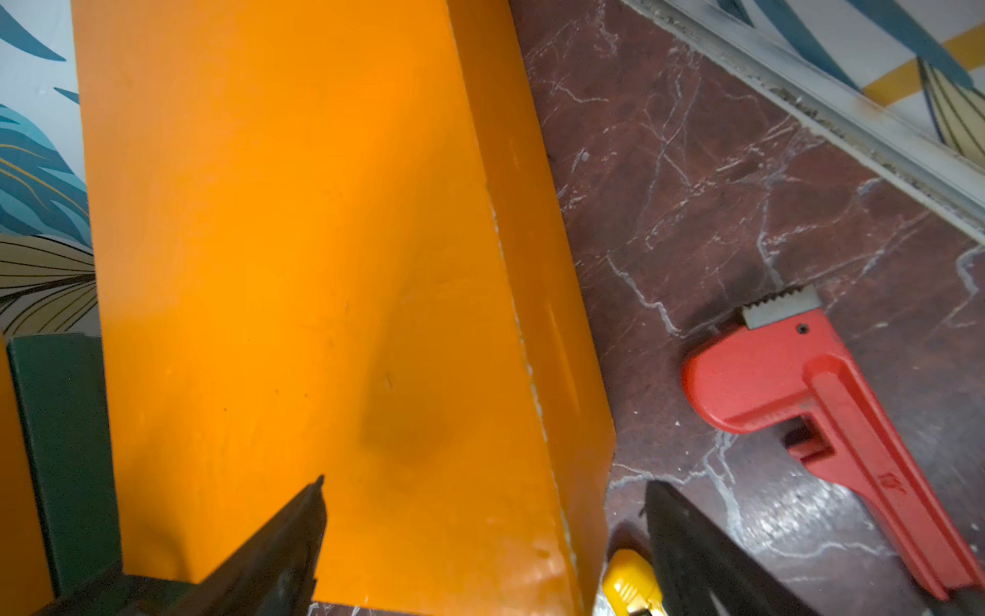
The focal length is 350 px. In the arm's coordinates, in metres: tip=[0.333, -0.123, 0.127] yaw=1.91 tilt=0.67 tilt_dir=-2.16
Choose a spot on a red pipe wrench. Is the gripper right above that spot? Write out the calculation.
Red pipe wrench: pixel (799, 384)
Spot straight below the gripper: (486, 500)
Error right in the picture: about 0.095 m
Error up in the picture: about 0.024 m
Picture right, in the arm's axes = (cos(yaw), sin(yaw)) = (cos(1.91), sin(1.91)) = (-0.333, 0.943)
Picture up, in the arm's axes = (-sin(yaw), cos(yaw)) = (-0.943, -0.333)
Move = error right * picture right + error up * picture up = 0.095 * (-0.333, 0.943) + 0.024 * (-0.943, -0.333) = (-0.054, 0.082) m
New position = tip + move = (0.333, -0.123) + (-0.054, 0.082) = (0.279, -0.041) m
Length of the move = sqrt((-0.054)^2 + 0.082^2) = 0.098 m
Lined up (within 0.02 m)? 0.098 >= 0.02, so no
